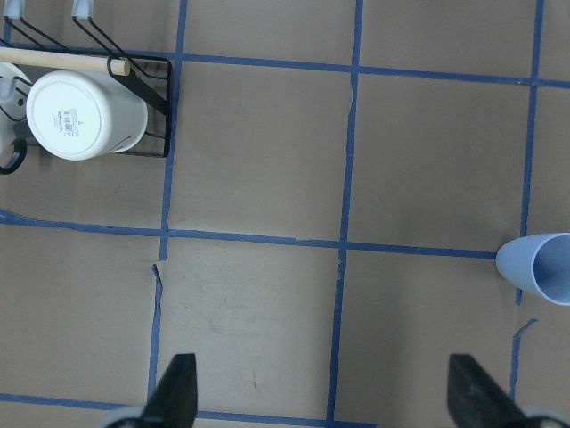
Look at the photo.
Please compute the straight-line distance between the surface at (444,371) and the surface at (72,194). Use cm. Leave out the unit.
55.6

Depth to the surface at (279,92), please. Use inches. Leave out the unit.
22.2

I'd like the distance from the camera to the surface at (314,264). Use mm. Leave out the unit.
557

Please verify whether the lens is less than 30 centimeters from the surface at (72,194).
No

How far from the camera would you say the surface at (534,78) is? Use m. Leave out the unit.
0.561

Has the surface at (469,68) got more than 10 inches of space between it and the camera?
Yes

